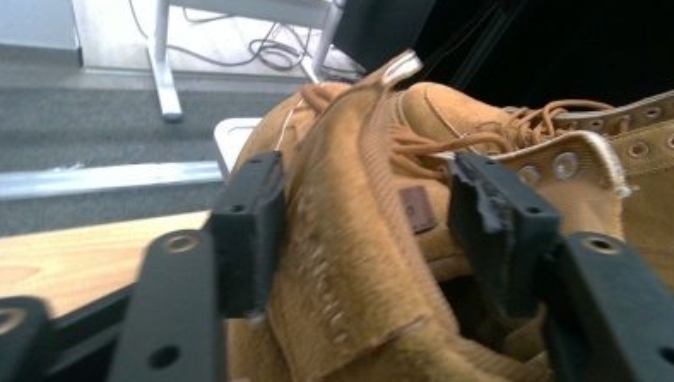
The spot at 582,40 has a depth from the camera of 1.2 m.
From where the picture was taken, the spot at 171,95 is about 1.4 m away.
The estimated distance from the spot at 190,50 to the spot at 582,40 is 1.6 m.
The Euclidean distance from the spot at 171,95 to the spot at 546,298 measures 1.5 m.
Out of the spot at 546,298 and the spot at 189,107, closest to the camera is the spot at 546,298.
